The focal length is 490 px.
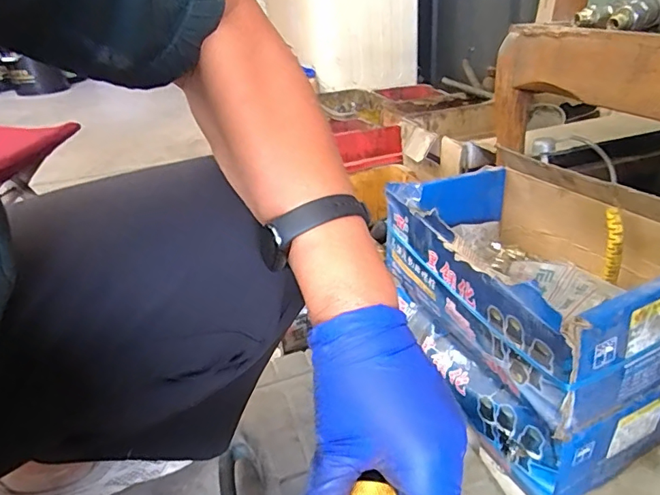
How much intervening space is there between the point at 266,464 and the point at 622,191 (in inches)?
19.02

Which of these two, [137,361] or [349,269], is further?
[137,361]

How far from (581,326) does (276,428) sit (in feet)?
1.132

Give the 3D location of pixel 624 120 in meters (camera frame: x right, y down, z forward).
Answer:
(0.527, -0.227, 0.833)

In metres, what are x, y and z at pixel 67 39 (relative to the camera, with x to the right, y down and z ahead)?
(-0.133, -0.106, 0.259)

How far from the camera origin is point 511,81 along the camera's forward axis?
0.655m

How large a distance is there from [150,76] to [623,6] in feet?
1.756

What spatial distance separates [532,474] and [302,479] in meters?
0.240

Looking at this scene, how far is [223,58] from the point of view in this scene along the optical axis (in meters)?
0.287

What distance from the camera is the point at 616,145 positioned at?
0.809m

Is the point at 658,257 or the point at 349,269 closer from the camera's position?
the point at 349,269

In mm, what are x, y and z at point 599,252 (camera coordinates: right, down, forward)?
(342, 6, 594)

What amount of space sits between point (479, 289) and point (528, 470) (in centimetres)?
20.2

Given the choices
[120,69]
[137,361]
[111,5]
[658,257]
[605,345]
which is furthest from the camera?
[658,257]

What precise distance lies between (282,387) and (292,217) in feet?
1.246

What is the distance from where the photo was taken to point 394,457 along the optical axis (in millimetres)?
229

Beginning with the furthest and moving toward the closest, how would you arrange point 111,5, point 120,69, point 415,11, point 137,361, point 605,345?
point 415,11 > point 605,345 > point 137,361 > point 120,69 > point 111,5

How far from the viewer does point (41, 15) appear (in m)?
0.244

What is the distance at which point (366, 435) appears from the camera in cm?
23.6

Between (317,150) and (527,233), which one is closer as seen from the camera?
(317,150)

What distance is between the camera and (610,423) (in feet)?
1.521

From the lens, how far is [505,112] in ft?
2.256

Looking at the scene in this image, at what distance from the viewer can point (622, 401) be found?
0.444m
